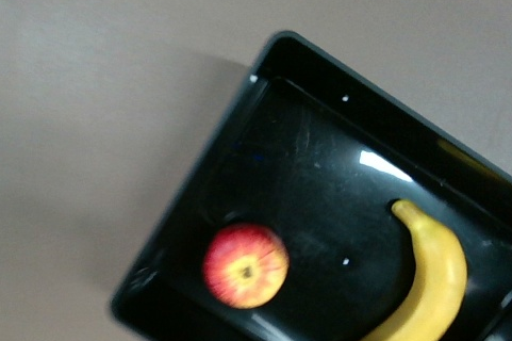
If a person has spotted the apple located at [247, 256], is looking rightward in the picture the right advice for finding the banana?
Yes.
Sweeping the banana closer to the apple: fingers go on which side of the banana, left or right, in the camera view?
Right.
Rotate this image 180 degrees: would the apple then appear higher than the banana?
No.
